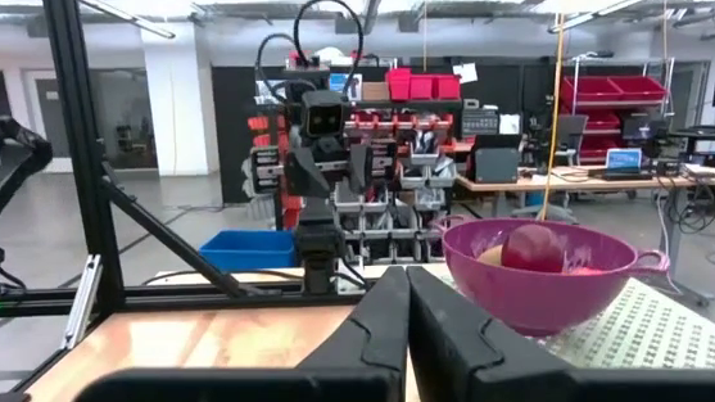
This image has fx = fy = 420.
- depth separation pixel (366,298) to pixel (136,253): 3.5 m
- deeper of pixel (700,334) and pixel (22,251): pixel (22,251)
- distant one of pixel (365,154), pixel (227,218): pixel (227,218)
